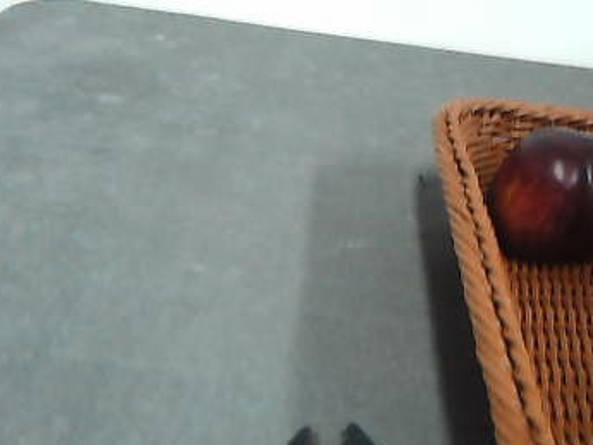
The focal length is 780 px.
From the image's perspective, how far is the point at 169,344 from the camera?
31.9 cm

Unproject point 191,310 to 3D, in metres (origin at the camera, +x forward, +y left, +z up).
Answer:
(0.341, 0.046, -0.038)

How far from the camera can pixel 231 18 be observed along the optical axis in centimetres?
71.7

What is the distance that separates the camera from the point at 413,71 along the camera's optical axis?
65.1cm

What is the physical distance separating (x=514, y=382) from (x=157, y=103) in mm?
370

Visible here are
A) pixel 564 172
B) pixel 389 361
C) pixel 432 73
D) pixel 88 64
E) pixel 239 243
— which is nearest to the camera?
pixel 389 361

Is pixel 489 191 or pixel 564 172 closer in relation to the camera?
pixel 564 172

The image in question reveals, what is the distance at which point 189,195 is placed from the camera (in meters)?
0.43

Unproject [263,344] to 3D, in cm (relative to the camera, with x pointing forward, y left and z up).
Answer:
(32.4, 1.4, -5.1)

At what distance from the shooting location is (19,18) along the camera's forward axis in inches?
26.00

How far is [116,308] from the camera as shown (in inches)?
13.23

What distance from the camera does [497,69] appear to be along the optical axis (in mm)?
682

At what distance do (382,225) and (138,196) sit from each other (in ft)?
0.43

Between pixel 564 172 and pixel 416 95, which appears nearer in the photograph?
pixel 564 172

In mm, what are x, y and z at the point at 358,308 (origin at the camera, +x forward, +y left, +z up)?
(352, -28, -39)

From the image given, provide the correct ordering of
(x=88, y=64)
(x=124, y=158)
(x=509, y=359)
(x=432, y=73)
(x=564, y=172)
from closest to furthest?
(x=509, y=359)
(x=564, y=172)
(x=124, y=158)
(x=88, y=64)
(x=432, y=73)

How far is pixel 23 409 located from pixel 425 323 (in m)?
0.17

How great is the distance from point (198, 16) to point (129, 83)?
0.18 metres

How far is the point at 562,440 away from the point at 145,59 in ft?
1.45

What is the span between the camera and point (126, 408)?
0.29 meters

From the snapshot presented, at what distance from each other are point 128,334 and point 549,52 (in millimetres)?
531

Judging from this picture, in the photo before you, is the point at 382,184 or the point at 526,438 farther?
the point at 382,184

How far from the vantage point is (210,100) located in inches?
21.67
